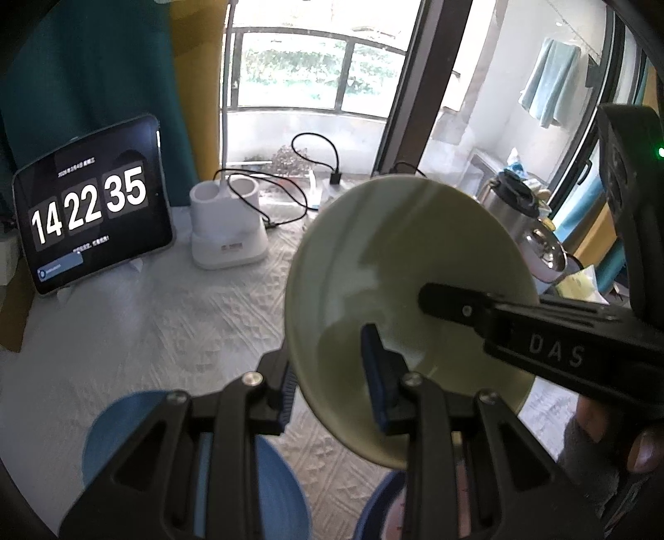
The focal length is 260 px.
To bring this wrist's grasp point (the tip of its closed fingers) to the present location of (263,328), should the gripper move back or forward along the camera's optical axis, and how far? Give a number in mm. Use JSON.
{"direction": "forward", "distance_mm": 126}

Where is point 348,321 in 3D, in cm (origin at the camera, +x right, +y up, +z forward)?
(0.9, -2.8, 13.0)

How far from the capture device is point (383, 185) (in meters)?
0.11

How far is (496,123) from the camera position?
5.754 feet

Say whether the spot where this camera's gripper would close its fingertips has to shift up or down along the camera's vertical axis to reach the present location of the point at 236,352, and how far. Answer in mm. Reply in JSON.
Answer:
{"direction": "down", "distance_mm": 50}

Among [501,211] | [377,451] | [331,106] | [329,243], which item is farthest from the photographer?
[331,106]

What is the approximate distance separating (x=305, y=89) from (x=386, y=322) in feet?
6.18

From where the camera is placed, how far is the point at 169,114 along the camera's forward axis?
218mm

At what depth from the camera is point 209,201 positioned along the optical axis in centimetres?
27.4

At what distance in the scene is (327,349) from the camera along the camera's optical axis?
0.11 metres

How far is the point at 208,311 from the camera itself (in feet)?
0.84

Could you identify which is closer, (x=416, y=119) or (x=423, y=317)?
(x=423, y=317)

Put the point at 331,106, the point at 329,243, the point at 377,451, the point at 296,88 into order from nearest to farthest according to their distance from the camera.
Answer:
the point at 377,451, the point at 329,243, the point at 296,88, the point at 331,106

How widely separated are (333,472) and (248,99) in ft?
6.39

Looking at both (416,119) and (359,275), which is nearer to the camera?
(359,275)

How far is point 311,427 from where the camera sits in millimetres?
199

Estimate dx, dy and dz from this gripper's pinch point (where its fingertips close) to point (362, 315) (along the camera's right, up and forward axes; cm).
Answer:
(1.8, 1.0, 0.5)

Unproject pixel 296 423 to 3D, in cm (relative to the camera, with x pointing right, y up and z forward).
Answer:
(-3.1, -14.0, 19.9)

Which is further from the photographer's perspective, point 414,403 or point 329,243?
point 329,243

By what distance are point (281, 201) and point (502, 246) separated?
0.34 m

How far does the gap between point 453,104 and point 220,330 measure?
236.4cm

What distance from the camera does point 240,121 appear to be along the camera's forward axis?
4.747 feet

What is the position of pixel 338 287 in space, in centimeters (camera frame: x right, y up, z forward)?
(0.4, -0.9, 12.4)

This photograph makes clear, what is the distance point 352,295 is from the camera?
132mm

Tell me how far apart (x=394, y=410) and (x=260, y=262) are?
0.27m

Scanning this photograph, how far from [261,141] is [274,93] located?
1.243 ft

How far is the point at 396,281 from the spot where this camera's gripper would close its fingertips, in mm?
49
